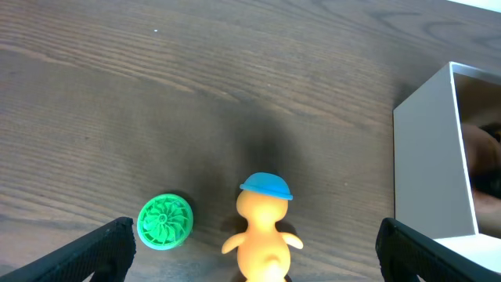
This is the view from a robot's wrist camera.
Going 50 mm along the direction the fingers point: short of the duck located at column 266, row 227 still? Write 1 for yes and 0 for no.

1

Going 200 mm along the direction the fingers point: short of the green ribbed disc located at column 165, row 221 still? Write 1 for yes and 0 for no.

0

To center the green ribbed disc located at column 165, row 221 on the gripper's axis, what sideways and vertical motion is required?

You'd move 82 mm to the left and 102 mm down.

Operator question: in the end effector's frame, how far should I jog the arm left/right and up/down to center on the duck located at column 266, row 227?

The sideways and vertical offset from the gripper's axis to the duck located at column 266, row 227 is 14 mm to the right and 106 mm down.

